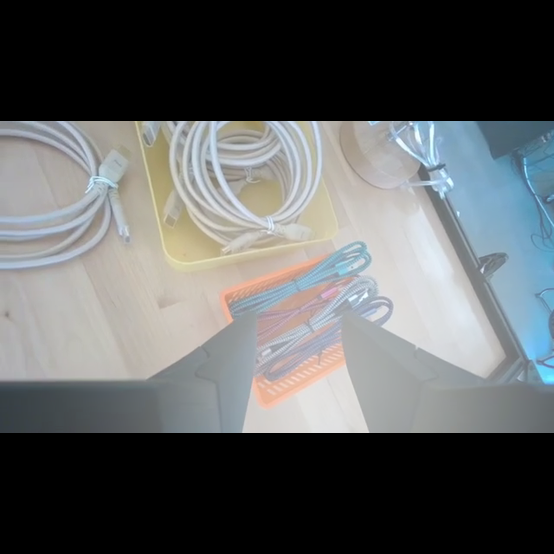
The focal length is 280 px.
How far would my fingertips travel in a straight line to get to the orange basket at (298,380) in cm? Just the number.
18.6
